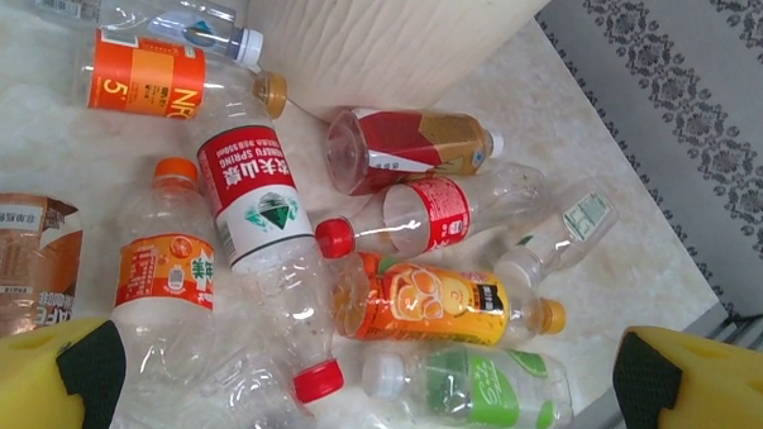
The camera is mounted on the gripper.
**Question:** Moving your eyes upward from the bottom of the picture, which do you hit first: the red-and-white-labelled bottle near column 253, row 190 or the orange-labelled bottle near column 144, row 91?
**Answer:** the red-and-white-labelled bottle

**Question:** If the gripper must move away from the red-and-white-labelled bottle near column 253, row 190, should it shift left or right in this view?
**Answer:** right

